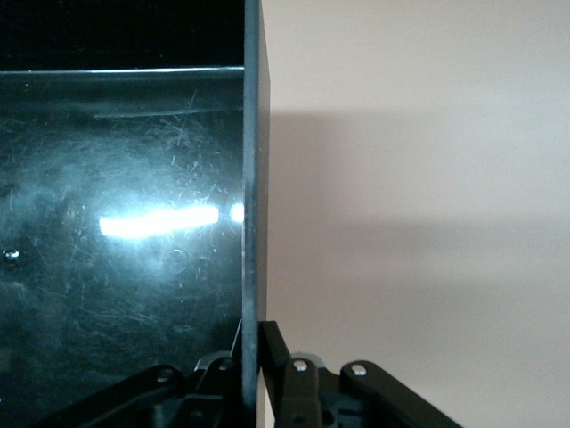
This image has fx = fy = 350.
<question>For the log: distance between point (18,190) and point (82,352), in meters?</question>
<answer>0.098 m</answer>
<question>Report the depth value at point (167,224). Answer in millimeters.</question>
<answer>190 mm</answer>
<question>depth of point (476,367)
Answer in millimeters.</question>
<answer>341 mm</answer>
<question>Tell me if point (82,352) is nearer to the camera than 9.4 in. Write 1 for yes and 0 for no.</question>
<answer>1</answer>
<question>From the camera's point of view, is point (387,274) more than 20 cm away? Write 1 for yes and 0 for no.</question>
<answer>1</answer>
